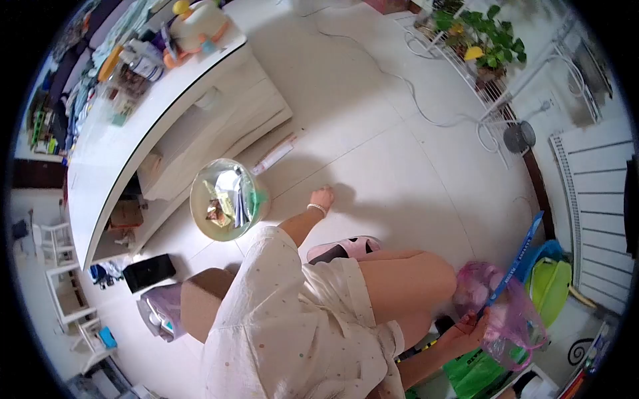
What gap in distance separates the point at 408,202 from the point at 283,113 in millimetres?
536

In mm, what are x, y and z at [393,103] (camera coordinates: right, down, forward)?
(264, -397, 675)

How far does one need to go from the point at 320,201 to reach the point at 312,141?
24.3 centimetres

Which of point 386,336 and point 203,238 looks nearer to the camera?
point 386,336

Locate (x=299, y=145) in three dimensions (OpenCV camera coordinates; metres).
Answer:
(-0.089, -0.224, 0.716)

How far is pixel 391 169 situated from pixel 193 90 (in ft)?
2.11

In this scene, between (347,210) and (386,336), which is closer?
(386,336)

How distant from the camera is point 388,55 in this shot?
0.66m

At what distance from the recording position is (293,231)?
0.49 metres

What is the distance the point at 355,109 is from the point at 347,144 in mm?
147

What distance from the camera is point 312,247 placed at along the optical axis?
720 millimetres

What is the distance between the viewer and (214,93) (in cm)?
41.2

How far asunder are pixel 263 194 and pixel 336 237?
0.999ft

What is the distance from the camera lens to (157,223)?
2.316ft

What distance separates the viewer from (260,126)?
0.63 m

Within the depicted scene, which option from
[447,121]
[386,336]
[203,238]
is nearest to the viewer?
[386,336]

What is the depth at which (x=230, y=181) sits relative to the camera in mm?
560

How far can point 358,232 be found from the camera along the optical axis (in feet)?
2.31

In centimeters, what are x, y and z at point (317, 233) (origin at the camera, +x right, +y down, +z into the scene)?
(-2.3, 8.9, 71.3)

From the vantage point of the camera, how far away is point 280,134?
72.8cm

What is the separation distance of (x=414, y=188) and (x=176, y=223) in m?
1.06

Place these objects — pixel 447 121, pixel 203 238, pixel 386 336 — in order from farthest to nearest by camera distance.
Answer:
1. pixel 203 238
2. pixel 447 121
3. pixel 386 336
